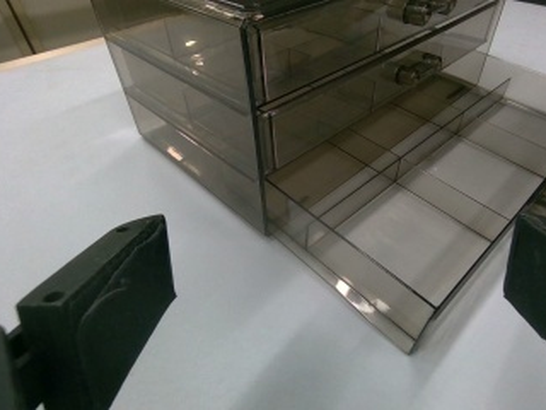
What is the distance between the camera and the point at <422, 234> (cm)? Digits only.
18.5

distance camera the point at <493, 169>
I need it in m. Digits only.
0.220

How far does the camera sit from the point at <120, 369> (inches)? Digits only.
2.9

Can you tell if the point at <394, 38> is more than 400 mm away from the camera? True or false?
False

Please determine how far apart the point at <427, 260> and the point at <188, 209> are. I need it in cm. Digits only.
12.6

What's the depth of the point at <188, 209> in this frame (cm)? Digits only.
20.5

